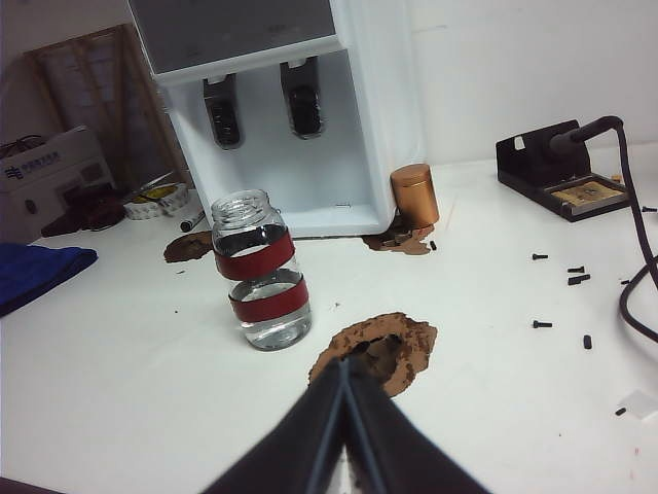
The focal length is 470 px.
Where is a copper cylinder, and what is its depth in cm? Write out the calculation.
Position in the image: (409, 180)
Edge pixels: (408, 166), (423, 226)
Apparent size = √((423 − 408)² + (226 − 166)²) = 62 px
Actual size ≈ 7.2 cm
Distance = focal length × actual size / apparent size = 470 × 7.2 / 62 = 54.6 cm
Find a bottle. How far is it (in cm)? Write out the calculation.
Position in the image: (252, 242)
Edge pixels: (232, 193), (287, 346)
Apparent size = √((287 − 232)² + (346 − 193)²) = 163 px
Actual size ≈ 13.6 cm
Distance = focal length × actual size / apparent size = 470 × 13.6 / 163 = 39.2 cm
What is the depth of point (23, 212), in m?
1.614
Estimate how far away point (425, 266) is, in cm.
47.1
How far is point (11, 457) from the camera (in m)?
0.354
